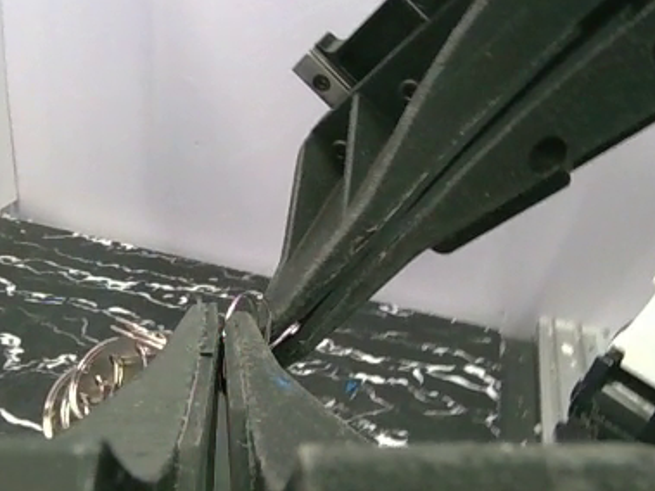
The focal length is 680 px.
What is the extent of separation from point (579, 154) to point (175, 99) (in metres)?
0.73

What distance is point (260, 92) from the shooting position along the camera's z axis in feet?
2.63

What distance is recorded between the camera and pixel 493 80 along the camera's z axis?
160mm

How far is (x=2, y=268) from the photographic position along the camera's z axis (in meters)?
0.81

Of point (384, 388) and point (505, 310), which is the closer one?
point (384, 388)

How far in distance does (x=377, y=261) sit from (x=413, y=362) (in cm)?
60.4

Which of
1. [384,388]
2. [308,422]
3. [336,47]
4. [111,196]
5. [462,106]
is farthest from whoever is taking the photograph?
[111,196]

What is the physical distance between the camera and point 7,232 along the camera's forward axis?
886 millimetres

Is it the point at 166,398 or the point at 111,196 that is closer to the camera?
the point at 166,398

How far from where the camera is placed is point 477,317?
0.86 m

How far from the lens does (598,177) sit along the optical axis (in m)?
0.77

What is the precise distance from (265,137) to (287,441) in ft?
2.52

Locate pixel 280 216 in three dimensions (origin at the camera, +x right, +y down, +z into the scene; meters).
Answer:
(-0.061, -0.037, 0.869)

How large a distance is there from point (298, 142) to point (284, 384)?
737 mm

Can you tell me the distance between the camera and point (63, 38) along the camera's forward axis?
0.83m

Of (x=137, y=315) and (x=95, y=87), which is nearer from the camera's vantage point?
(x=137, y=315)

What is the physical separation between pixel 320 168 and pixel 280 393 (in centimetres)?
12.0

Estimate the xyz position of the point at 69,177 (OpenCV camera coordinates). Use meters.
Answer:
(-0.367, -0.098, 0.928)

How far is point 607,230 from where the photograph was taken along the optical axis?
0.79 meters

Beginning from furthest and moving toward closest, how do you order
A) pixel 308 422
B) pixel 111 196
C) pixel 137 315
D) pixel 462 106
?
pixel 111 196 → pixel 137 315 → pixel 462 106 → pixel 308 422

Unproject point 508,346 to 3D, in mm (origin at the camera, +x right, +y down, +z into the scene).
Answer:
(203, 115, 808)

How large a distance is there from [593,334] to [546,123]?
2.413ft

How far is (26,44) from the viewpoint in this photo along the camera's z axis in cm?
85.4
